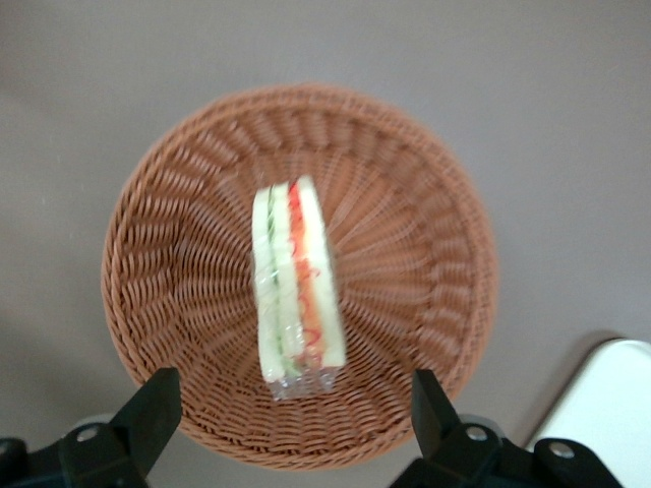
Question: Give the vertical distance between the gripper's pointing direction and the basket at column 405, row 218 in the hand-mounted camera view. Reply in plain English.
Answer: The basket is 0.050 m up.

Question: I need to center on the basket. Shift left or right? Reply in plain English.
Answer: My answer: right.

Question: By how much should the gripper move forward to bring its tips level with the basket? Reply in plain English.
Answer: Still 0.172 m.

